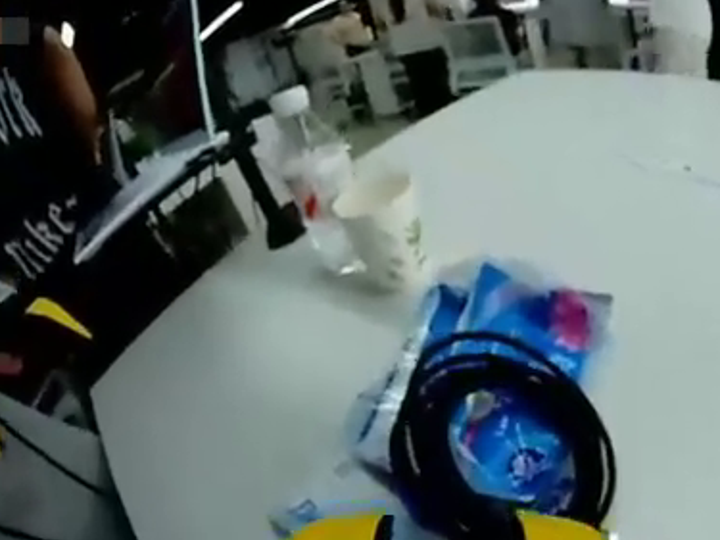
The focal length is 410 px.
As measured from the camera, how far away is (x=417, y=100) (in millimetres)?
3139

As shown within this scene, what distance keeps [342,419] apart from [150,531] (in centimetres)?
18.1

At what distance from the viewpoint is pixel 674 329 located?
0.660ft

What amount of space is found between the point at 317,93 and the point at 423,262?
16.123 feet

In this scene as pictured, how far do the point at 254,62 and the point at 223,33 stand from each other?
2.186ft

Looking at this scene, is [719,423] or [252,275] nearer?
[719,423]

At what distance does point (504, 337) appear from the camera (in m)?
0.197

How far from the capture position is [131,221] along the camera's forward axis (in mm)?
480

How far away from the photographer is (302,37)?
14.791 feet

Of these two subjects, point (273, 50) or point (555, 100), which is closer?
point (555, 100)

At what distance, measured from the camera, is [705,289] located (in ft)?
0.697

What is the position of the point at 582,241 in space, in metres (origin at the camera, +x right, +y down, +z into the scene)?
(0.186, -0.028, 0.307)

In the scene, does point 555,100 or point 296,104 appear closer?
point 296,104

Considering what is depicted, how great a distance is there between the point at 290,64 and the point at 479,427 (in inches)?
215.08

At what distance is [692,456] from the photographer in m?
0.136

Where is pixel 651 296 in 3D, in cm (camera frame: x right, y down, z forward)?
(20.2, 1.4, 23.0)

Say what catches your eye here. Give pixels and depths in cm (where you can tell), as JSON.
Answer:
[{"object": "cup", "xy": [384, 229], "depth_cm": 30.3}, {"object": "packet", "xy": [475, 404], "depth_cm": 19.1}, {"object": "cable", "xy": [504, 444]}]

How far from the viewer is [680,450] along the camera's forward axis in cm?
14.2
